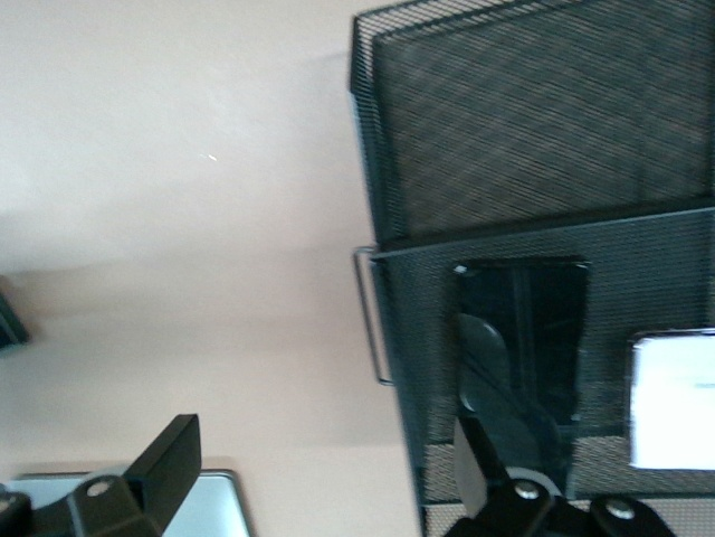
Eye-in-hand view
If the camera image is displayed rotated a half-turn, which side, left or right, would the long black slab phone at column 521, row 336 be on relative to the white-lavender phone at column 675, row 396?
1: left 2: right

2

Suppose the long black slab phone at column 521, row 336 and the white-lavender phone at column 675, row 396 swapped spots. In the image, which side of the long black slab phone at column 521, row 336 would the white-lavender phone at column 675, row 396 then be on: left or right?
1: right 2: left

2

